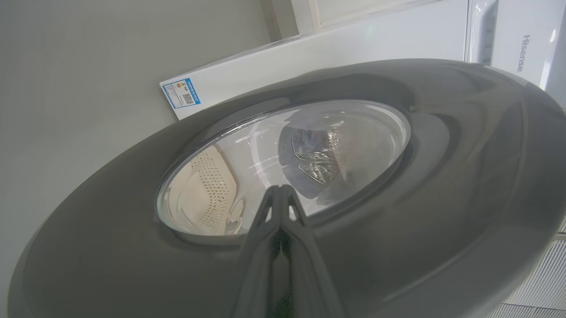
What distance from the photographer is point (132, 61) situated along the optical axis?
0.523 meters

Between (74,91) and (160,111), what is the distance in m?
0.184

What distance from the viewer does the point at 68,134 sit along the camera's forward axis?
41.9cm

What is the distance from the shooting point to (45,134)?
388mm

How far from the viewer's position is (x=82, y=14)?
43.2 centimetres

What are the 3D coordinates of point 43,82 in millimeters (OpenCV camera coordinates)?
(-435, -138, 385)

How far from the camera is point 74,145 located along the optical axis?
16.78 inches

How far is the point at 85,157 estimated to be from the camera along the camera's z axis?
443mm

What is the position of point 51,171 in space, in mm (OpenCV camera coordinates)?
(-420, 22, 395)

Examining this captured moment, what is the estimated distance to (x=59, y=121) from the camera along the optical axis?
0.406 m

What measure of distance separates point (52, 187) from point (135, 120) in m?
0.208

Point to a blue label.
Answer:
[181, 92]

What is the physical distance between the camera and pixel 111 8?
0.479m

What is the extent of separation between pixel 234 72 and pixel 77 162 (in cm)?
36.2

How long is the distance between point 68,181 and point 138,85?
0.259 m

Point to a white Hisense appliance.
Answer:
(525, 52)
